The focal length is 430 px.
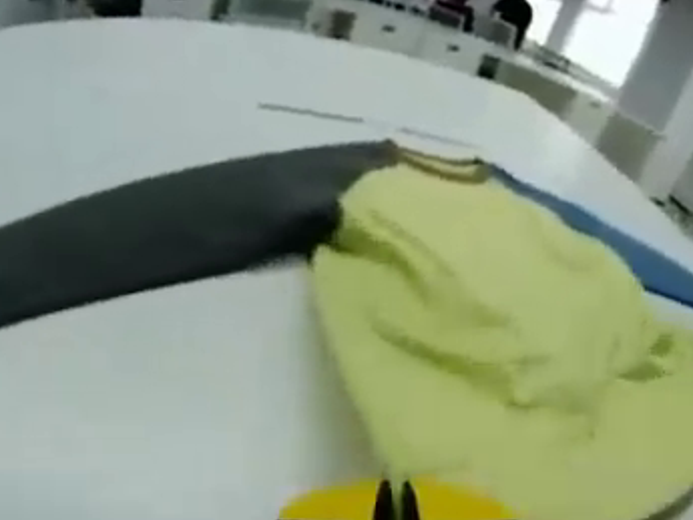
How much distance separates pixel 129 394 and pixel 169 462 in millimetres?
39

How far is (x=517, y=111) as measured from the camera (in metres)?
0.86

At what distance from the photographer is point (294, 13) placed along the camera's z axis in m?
2.02

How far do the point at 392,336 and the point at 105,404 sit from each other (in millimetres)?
142

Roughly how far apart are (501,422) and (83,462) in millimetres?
182

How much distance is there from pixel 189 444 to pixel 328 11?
250.4 cm

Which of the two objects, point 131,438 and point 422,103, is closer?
point 131,438

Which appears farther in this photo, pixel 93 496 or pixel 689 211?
pixel 689 211

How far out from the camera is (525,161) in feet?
1.89

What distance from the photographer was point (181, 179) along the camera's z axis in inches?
12.27

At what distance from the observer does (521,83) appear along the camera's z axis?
267.7 centimetres

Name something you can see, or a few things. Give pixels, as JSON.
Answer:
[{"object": "garment", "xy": [517, 342]}]

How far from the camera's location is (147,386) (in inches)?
6.81

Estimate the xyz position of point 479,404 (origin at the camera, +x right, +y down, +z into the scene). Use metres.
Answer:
(0.059, 0.065, 0.178)

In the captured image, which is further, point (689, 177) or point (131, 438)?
point (689, 177)

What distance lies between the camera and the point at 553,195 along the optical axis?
0.49 metres

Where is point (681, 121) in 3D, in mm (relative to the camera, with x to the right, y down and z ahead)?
(3170, -1458, 3024)

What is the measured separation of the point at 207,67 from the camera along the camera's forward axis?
58.3 cm
